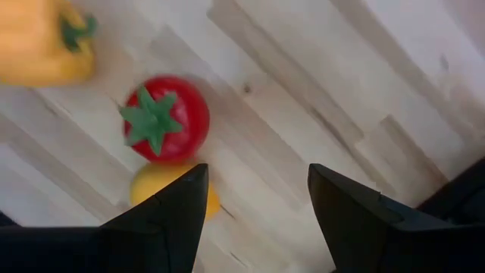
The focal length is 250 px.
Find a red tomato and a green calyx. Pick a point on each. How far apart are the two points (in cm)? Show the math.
Red tomato: at (183, 142), depth ≈ 18.3 cm
Green calyx: at (148, 117), depth ≈ 17.8 cm
Difference in the image plane ≈ 3.0 cm
Depth difference = 18.3 − 17.8 = 0.5 cm
Distance = √(difference in the image plane² + depth difference²) = √(3.0² + 0.5²) = 3.0 cm
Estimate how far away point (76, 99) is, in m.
0.240
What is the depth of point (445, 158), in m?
0.235
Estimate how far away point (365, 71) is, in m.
0.220
